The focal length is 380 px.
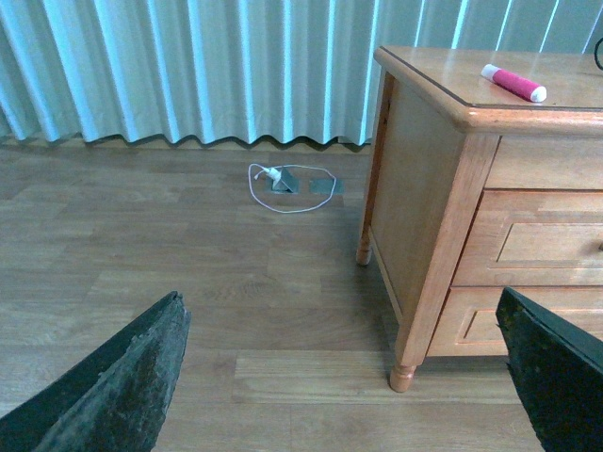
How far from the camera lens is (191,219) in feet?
3.635

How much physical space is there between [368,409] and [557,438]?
0.623m

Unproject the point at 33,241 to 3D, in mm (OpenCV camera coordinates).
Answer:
(-718, 28, 999)

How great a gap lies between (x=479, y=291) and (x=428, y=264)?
0.092 metres

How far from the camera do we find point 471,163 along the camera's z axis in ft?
1.318

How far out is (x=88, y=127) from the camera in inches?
58.25

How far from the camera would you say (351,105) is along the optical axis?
1499 mm

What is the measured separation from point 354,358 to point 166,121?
3.927ft

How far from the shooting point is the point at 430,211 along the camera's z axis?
479mm

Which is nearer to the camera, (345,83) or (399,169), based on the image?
(399,169)

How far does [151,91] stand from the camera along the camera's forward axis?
1444 millimetres

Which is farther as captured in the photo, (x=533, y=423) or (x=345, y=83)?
(x=345, y=83)

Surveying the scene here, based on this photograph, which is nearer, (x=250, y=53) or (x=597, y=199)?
(x=597, y=199)

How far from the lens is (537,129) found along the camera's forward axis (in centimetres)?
37.1

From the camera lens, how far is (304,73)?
56.46 inches

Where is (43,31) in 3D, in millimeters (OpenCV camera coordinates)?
(-900, -698, 1303)

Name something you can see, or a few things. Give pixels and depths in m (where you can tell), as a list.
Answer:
- white cord (284,180)
- marker (513,84): 0.410 m

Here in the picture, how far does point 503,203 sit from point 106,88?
58.43 inches
